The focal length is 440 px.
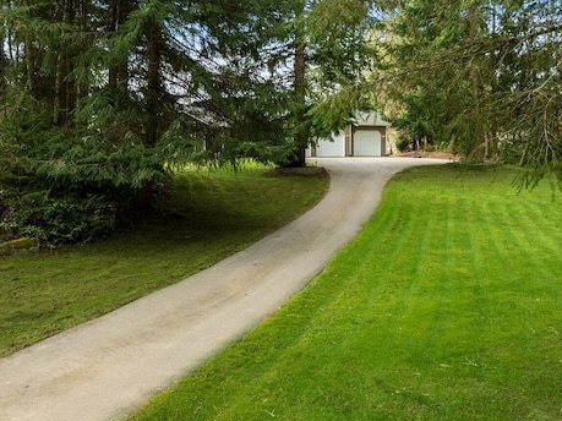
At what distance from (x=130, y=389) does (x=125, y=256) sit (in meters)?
4.76

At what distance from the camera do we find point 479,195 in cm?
1469

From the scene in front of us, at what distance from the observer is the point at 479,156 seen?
4.25m

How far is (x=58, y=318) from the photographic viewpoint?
551cm

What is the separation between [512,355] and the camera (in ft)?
14.6

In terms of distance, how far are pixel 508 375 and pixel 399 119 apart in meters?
27.9

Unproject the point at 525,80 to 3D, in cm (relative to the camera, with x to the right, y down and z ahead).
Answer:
(252, -135, 447)

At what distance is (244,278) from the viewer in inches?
285

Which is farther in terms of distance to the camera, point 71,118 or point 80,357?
point 71,118

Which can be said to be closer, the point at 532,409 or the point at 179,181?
the point at 532,409

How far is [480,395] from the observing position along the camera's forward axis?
3.73 meters

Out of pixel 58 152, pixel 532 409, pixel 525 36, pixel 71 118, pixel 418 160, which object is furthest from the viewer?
pixel 418 160

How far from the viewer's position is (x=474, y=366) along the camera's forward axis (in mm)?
4226

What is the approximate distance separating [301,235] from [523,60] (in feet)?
21.3

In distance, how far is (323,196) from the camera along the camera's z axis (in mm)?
15277

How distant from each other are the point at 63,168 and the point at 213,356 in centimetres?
525

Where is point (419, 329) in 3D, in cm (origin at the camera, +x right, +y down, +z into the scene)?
(157, 135, 506)

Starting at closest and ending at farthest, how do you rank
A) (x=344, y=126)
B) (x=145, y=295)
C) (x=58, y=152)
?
(x=344, y=126)
(x=145, y=295)
(x=58, y=152)

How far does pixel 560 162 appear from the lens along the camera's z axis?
367 cm

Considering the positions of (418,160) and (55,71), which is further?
(418,160)

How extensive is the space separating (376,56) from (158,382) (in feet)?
56.5

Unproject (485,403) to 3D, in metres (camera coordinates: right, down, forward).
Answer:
(1.64, 1.55, 3.61)

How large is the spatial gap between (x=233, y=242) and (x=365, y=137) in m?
25.6
